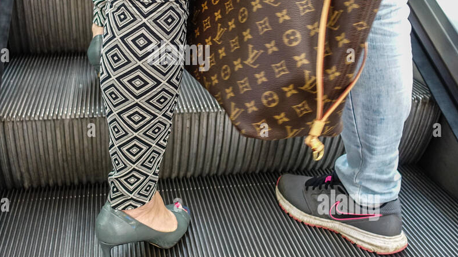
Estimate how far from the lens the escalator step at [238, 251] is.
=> Approx. 91.9 centimeters.
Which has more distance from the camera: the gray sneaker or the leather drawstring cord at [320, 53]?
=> The gray sneaker.
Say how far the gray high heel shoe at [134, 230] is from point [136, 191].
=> Approx. 7.4 centimeters.
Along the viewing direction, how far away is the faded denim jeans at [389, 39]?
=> Approx. 81.3 centimeters.
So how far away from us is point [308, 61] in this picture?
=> Approx. 64.5 centimeters.
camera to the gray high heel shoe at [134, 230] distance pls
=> Approx. 84.4 centimeters.
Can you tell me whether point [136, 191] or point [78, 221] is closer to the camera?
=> Point [136, 191].
